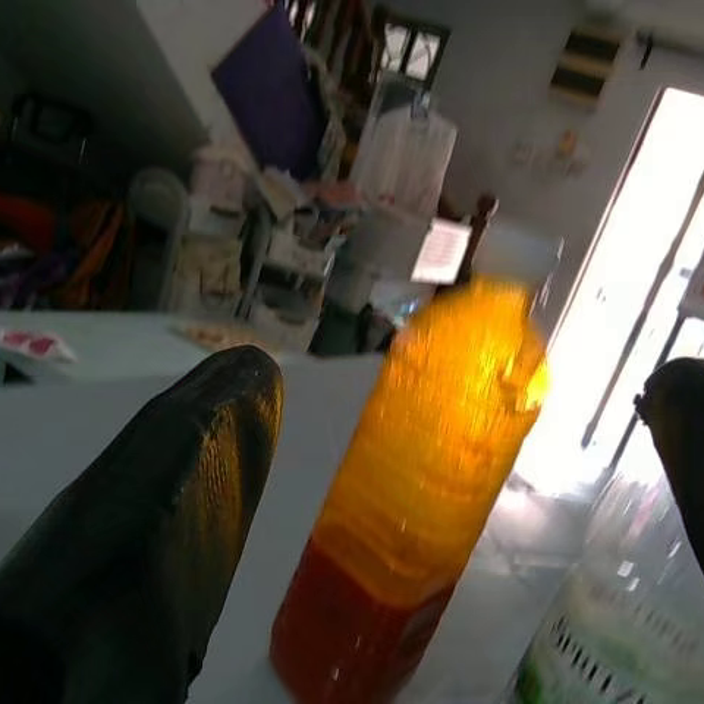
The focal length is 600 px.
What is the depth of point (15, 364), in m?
1.05
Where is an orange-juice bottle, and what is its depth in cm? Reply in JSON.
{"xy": [455, 402], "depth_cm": 20.1}
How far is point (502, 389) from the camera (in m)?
0.20
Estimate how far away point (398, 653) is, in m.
0.23
